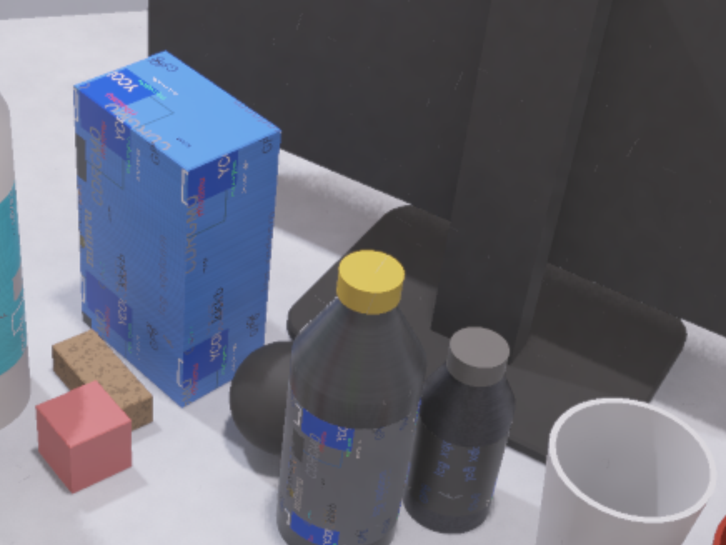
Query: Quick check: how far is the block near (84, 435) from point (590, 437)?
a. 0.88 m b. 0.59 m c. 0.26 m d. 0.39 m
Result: c
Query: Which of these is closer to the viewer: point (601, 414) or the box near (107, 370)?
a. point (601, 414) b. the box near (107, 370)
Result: a
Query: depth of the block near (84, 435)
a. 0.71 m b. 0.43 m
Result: a
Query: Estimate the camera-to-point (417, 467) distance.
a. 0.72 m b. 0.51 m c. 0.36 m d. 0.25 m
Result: a
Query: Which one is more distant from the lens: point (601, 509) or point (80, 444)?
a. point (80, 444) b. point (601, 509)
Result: a
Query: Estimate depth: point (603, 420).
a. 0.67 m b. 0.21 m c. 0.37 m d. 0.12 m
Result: a
